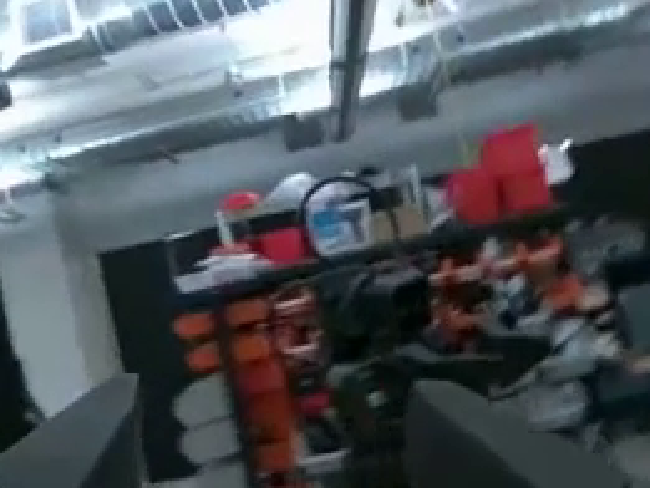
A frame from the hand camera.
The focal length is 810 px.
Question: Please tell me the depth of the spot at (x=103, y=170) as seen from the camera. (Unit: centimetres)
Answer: about 488 cm

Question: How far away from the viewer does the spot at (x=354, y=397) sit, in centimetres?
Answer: about 60 cm

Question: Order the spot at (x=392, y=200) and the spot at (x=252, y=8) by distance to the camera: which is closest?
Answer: the spot at (x=392, y=200)

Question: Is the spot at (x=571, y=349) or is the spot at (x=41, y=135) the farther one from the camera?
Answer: the spot at (x=41, y=135)

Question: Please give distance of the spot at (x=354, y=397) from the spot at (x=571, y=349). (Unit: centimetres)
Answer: about 185 cm

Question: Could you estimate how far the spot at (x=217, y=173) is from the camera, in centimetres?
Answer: about 488 cm

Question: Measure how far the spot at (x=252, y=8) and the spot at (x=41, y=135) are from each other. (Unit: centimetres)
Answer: about 160 cm

